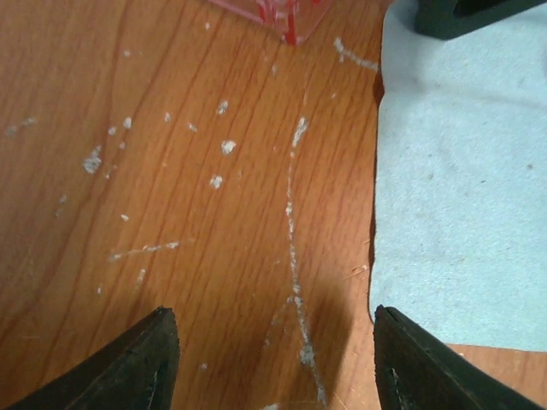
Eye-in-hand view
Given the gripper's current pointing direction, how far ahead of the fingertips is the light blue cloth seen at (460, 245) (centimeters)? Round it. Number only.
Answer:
3
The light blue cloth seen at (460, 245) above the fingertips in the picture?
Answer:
yes
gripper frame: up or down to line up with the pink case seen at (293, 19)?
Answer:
up
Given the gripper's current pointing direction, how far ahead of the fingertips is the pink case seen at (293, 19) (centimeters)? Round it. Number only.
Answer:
5
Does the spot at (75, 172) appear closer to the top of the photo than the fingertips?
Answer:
yes
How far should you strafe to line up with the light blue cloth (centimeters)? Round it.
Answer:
right by 6
